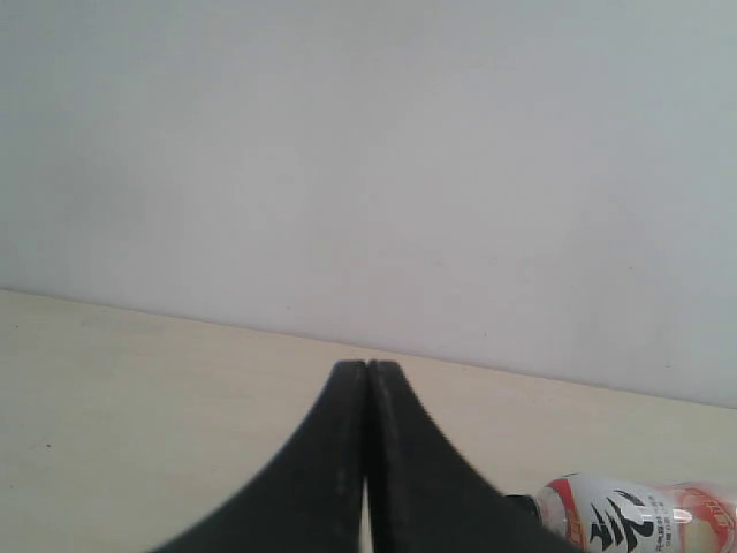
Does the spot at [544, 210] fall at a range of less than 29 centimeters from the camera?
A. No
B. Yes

A. No

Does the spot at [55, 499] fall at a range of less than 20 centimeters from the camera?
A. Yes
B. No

B. No

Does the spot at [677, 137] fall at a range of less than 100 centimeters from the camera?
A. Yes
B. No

A. Yes

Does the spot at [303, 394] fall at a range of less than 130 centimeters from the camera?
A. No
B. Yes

B. Yes

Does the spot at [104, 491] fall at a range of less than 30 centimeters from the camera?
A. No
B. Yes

A. No

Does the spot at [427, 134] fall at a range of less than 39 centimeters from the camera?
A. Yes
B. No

B. No

